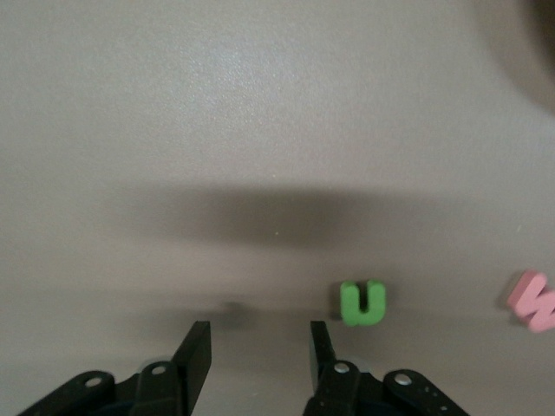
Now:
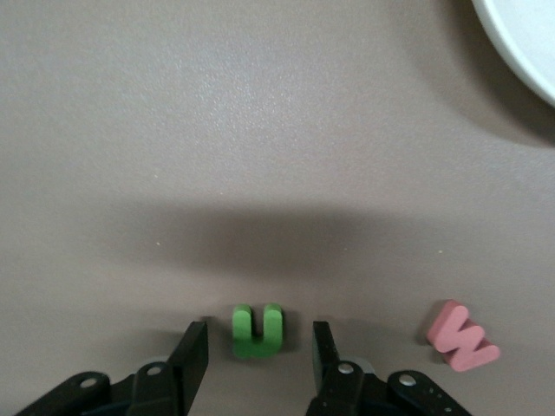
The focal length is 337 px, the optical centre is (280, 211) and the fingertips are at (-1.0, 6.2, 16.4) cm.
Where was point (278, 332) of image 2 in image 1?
[383, 302]
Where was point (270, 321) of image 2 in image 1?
[376, 294]
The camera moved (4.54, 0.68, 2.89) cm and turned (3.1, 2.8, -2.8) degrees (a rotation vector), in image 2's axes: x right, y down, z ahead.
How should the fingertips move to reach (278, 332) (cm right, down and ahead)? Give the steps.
Same point in image 1: (383, 302)
Lens distortion: small
Without the rotation = (383, 302) rotated by (-3.1, -2.8, 2.8) degrees = (362, 325)
Parallax in x = 362 - 278 = 84 px
Pixels from centre = 362 - 280 = 82 px
Depth = (focal length * move right - pixels from centre * move ahead) / parallax = (337 * 4.54 - 82 * 2.89) / 84 = (1529.98 - 236.98) / 84 = 1293 / 84 = 15.4 cm
Right of the camera = (x - centre x) * depth / focal length = (278 - 280) * 15.4 / 337 = -0.1 cm
Down from the camera = (y - centre y) * depth / focal length = (332 - 211) * 15.4 / 337 = 5.5 cm
From the fingertips = (right, down, depth) - fingertips = (-0.1, 5.5, 15.4) - (-1.0, 6.2, 16.4) = (0.9, -0.7, -1.0) cm
Between the fingers? yes
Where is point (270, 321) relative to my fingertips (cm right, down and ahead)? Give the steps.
Same point in image 1: (376, 294)
Lens distortion: small
Without the rotation = (376, 294) rotated by (-3.1, -2.8, 2.8) degrees = (355, 317)
Parallax in x = 355 - 270 = 85 px
Pixels from centre = 355 - 280 = 75 px
Depth = (focal length * move right - pixels from centre * move ahead) / parallax = (337 * 4.54 - 75 * 2.89) / 85 = (1529.98 - 216.75) / 85 = 1313.23 / 85 = 15.4 cm
Right of the camera = (x - centre x) * depth / focal length = (270 - 280) * 15.4 / 337 = -0.5 cm
Down from the camera = (y - centre y) * depth / focal length = (321 - 211) * 15.4 / 337 = 5.0 cm
From the fingertips = (right, down, depth) - fingertips = (-0.5, 5.0, 15.4) - (-1.0, 6.2, 16.4) = (0.5, -1.2, -1.0) cm
Between the fingers? maybe
